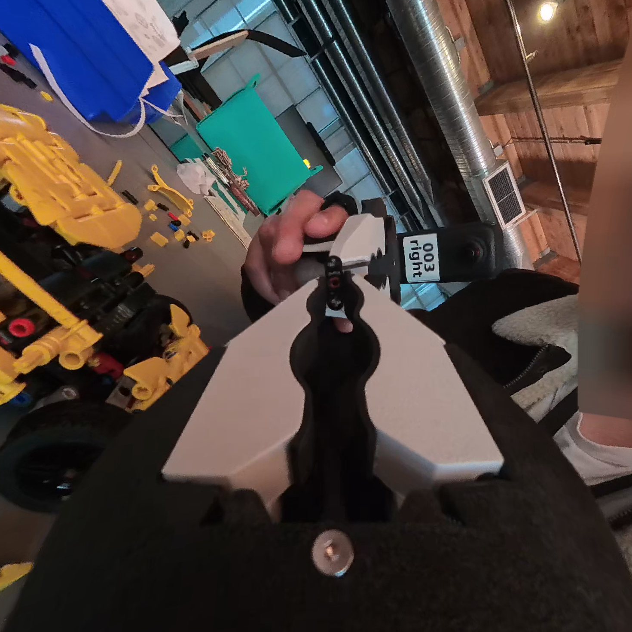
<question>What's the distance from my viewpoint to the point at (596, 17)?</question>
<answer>2.443 metres</answer>
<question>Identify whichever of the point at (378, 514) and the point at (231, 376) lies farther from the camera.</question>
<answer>The point at (378, 514)</answer>
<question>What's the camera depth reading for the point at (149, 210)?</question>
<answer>0.407 metres</answer>
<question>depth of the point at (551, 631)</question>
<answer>0.041 metres</answer>
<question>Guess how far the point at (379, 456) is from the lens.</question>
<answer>0.070 metres</answer>
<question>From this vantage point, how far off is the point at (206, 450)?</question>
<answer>0.070 metres</answer>
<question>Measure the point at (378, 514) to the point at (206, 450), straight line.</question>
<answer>0.300 metres</answer>
